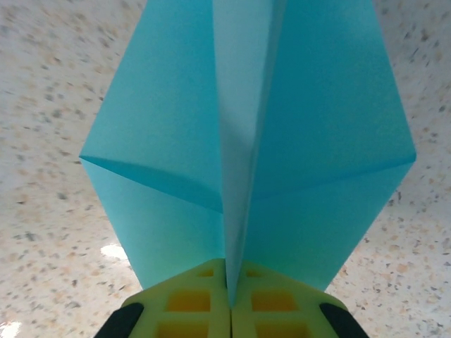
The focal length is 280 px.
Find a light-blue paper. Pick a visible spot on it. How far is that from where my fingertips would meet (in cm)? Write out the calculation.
Where the fingertips would meet: at (230, 274), depth: about 9.3 cm
Light-blue paper: at (232, 144), depth: about 7.8 cm
Forward = object depth - fingertip depth = 7.8 - 9.3 = -1.5 cm
Right of the fingertips: about 0.0 cm
Down from the fingertips: about -4.2 cm
Distance = sqrt(forward^2 + right^2 + down^2) = sqrt((-1.5)^2 + 0.0^2 + (-4.2)^2) = 4.5 cm
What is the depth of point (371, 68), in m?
0.080
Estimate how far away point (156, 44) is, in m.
0.081
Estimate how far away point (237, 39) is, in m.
0.078
